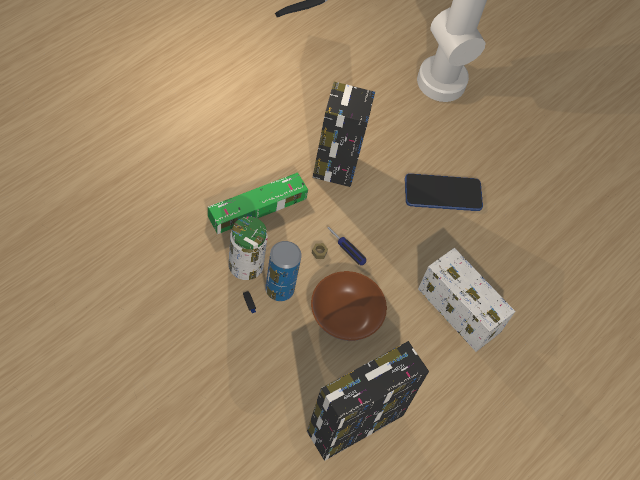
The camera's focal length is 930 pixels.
Question: What distance separates the can at column 283, row 270 from the point at column 338, row 450?
[1] 0.20 m
[2] 0.31 m
Answer: 2

Question: How far would I have to move to get from the box at column 342, row 133 to the point at column 456, row 98 in a straight line?
[1] 0.38 m
[2] 0.69 m
Answer: 1

Question: The jar at column 247, row 248 to the screwdriver at column 350, row 249, how far?
[1] 0.23 m
[2] 0.45 m
Answer: 1

Question: How much distance separates the camera from the jar at column 247, row 248?
[1] 1.58 m
[2] 0.92 m
Answer: 1

Question: Can you estimate how far the point at column 609, row 6 is from the point at column 458, row 268?
[1] 0.19 m
[2] 0.88 m
[3] 0.41 m
Answer: 2

Question: What distance separates the box at column 342, row 133 from the camera?
[1] 6.63 m
[2] 3.33 m
[3] 1.67 m
Answer: 3

Question: Is the screwdriver at column 350, row 249 less than 3.8 m from the camera?
[1] Yes
[2] No
Answer: 1

